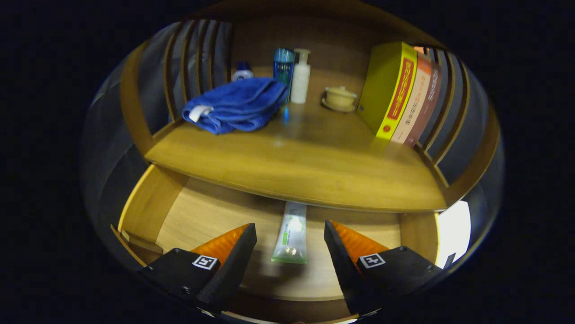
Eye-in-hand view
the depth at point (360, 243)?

Approx. 90 mm

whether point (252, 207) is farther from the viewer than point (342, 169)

Yes

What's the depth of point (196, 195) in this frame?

Approx. 236 mm

